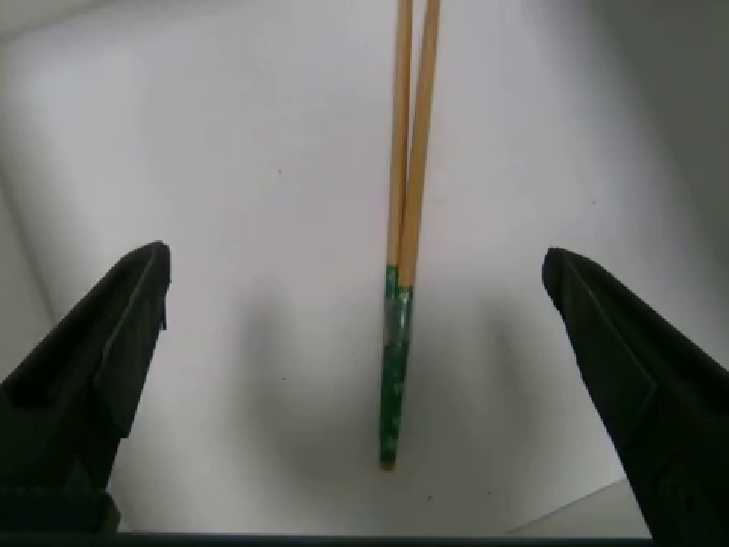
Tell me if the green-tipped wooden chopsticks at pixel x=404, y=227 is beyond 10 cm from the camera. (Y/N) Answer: Y
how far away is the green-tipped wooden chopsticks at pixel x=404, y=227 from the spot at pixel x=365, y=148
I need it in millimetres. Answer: 40 mm
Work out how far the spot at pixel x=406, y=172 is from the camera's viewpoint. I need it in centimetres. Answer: 22 cm
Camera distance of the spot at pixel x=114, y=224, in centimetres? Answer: 21 cm
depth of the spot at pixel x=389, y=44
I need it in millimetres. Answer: 229 mm
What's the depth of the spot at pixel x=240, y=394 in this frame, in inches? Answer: 8 in
